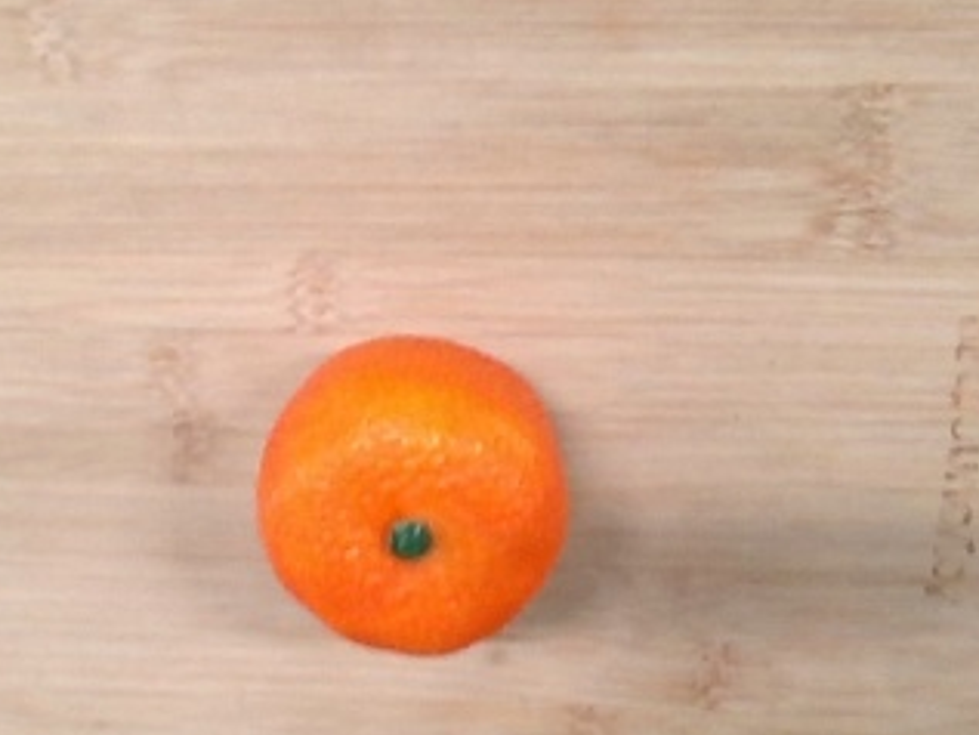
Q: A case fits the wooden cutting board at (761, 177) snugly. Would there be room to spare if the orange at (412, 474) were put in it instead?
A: yes
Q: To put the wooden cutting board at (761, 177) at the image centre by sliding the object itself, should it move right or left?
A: left
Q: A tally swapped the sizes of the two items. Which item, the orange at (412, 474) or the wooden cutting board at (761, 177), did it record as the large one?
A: the orange
